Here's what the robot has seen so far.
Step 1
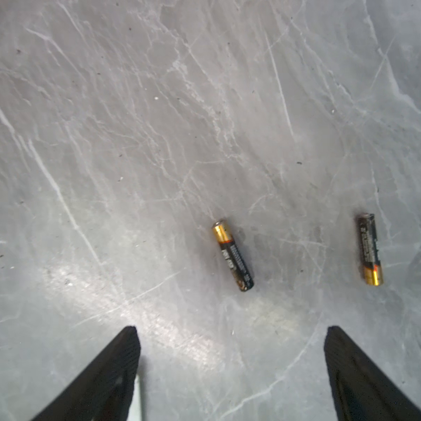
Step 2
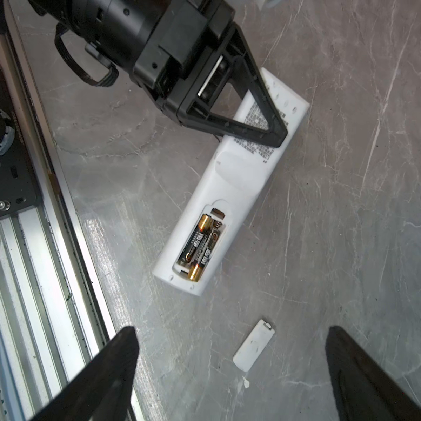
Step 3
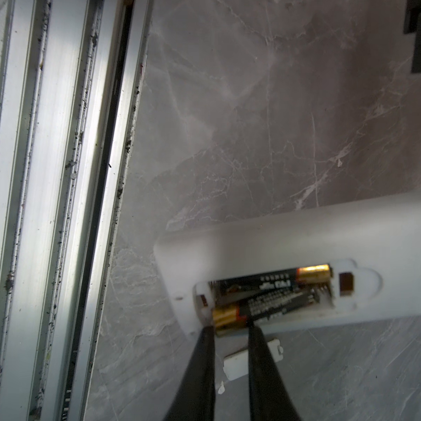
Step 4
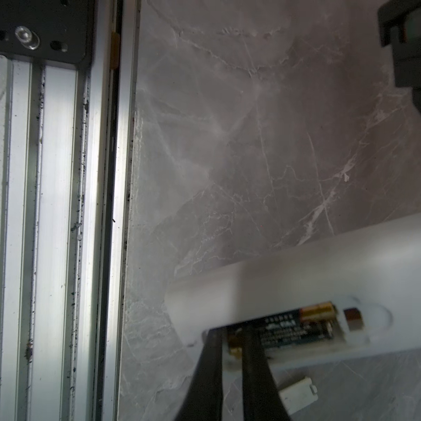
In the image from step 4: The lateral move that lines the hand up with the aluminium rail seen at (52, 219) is 137 millimetres left.
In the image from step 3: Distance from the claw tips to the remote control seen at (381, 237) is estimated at 66 millimetres.
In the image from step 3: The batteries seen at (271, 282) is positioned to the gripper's right.
